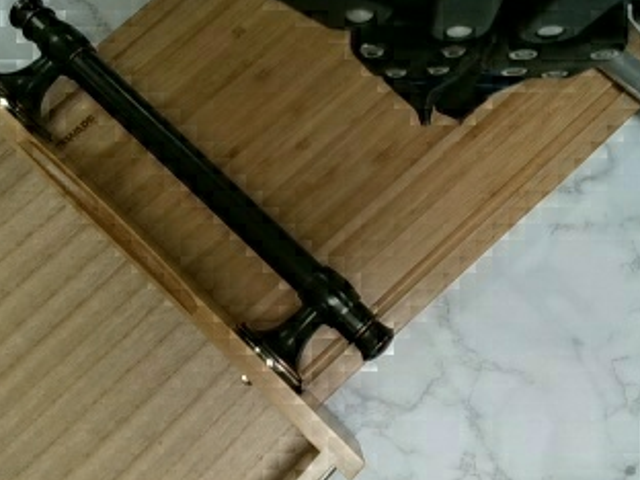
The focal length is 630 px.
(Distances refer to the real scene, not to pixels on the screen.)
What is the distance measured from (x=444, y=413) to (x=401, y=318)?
0.072 m

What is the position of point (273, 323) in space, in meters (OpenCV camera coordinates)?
(-0.031, 0.056, 0.426)

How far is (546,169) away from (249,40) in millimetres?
230

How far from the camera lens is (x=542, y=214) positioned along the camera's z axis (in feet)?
1.483

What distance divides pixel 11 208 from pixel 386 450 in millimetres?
307

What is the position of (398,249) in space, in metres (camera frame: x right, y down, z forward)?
(0.054, 0.006, 0.433)

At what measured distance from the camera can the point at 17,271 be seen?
0.433 m

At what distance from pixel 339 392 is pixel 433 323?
0.081 m

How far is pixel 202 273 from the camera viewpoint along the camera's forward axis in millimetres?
433

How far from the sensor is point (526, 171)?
43.9 centimetres

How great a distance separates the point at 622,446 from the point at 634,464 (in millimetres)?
14

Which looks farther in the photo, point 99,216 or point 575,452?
point 575,452

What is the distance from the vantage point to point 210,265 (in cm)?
43.4

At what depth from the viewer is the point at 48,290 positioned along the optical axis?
0.431 m

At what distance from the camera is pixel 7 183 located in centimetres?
44.0

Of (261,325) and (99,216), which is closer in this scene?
(99,216)

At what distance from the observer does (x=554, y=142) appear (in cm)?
44.1

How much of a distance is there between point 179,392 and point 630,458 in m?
0.302

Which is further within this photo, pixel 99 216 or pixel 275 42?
pixel 275 42

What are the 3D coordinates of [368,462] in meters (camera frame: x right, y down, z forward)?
(0.032, 0.149, 0.428)

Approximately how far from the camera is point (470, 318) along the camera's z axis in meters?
0.442
